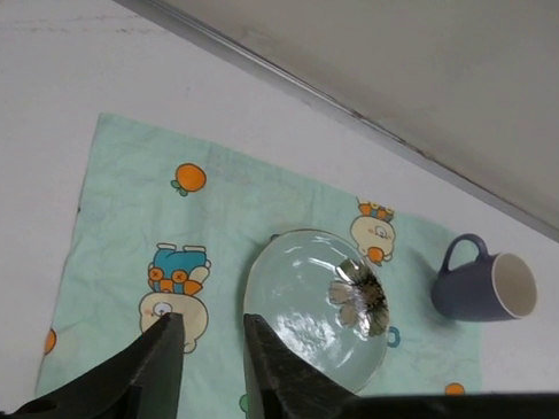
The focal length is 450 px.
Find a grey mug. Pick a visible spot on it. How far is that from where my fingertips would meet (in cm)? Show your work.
Where the fingertips would meet: at (210, 321), depth ≈ 14.9 cm
Grey mug: at (491, 288), depth ≈ 52.3 cm
Ahead = object depth - fingertip depth = 52.3 - 14.9 = 37.4 cm
Right of the fingertips ≈ 31.5 cm
Down from the fingertips ≈ 0.2 cm
Straight-line distance = √(ahead² + right² + down²) = √(37.4² + 31.5² + 0.2²) = 48.9 cm
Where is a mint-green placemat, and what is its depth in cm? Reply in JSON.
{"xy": [180, 211], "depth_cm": 49.3}
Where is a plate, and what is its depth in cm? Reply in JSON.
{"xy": [315, 289], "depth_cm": 53.5}
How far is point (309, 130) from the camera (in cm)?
59.0
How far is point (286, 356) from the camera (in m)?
0.10
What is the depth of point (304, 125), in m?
0.59
